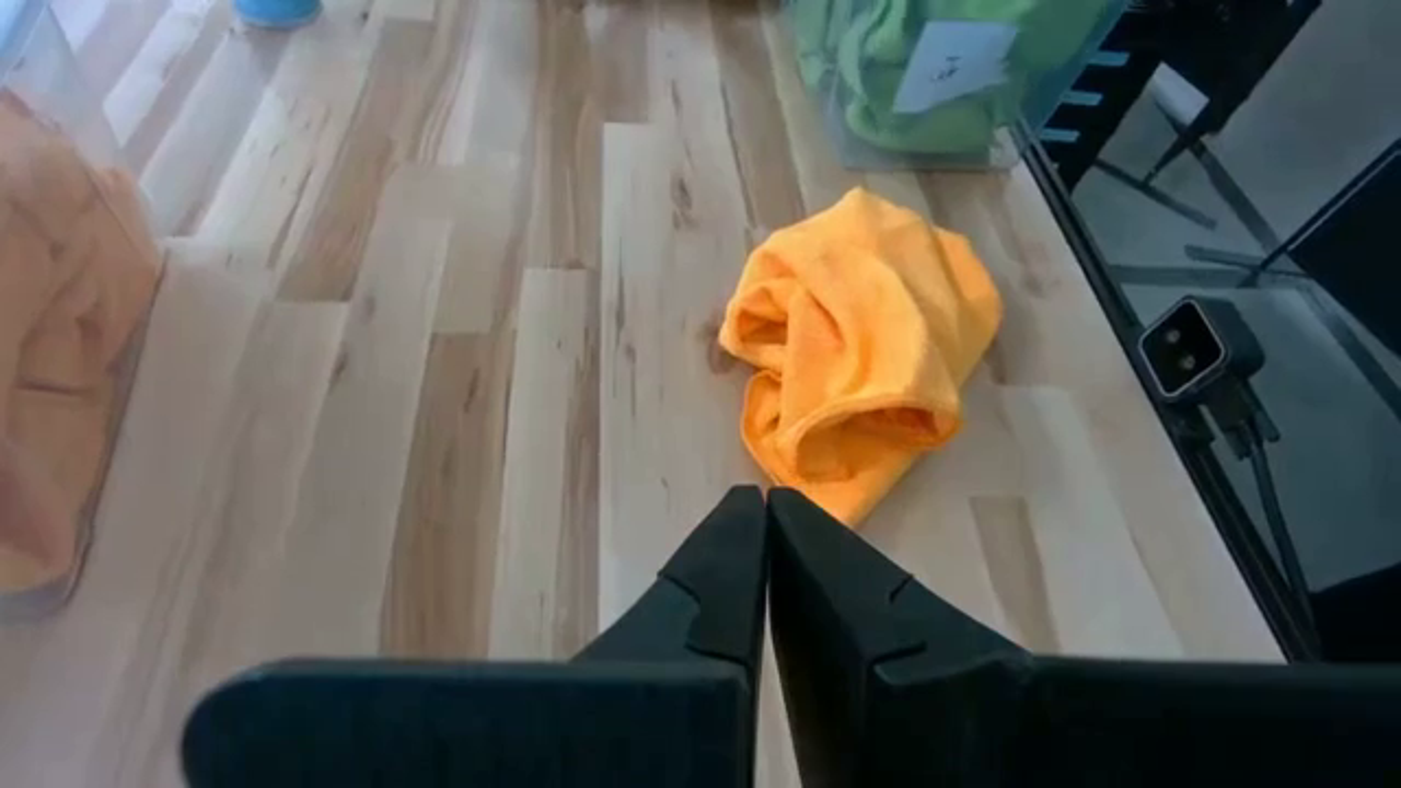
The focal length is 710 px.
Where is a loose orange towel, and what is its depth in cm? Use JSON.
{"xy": [863, 360], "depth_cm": 35.5}
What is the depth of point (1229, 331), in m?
0.38
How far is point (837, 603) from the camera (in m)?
0.07
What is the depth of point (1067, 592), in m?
0.33
